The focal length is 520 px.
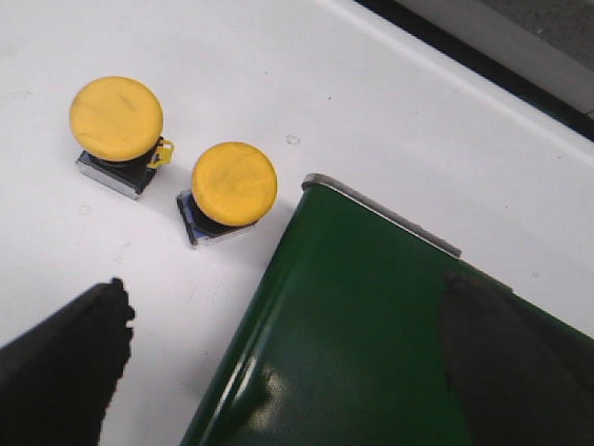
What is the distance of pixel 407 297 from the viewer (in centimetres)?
23.9

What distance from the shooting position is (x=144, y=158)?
9.81 inches

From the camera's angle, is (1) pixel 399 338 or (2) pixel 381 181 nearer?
(1) pixel 399 338

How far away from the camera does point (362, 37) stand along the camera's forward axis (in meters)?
0.34

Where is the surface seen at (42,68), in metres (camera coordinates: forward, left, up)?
(0.282, 0.142, 0.086)

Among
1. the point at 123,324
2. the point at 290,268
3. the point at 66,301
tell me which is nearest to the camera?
the point at 123,324

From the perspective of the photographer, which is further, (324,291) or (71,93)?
(71,93)

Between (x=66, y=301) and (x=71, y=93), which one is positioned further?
(x=71, y=93)

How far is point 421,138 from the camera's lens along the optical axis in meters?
0.34

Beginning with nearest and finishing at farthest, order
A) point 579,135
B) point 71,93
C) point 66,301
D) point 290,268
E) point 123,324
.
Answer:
point 123,324
point 290,268
point 66,301
point 71,93
point 579,135

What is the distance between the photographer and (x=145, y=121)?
0.22 metres

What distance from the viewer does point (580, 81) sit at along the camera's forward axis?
0.34m

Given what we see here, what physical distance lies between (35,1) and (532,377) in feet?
1.04

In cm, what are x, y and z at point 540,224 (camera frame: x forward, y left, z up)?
(35.1, -16.2, 0.0)

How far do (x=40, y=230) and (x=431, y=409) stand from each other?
207 millimetres

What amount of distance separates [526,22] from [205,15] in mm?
193

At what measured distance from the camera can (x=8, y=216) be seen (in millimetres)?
261

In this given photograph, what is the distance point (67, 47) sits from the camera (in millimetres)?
289

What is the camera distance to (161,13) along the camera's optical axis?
309mm

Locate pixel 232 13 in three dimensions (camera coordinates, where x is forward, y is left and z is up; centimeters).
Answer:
(32.2, 4.1, 13.3)

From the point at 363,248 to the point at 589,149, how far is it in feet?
0.78

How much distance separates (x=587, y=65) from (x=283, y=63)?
18.6 centimetres

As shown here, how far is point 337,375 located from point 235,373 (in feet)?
0.14
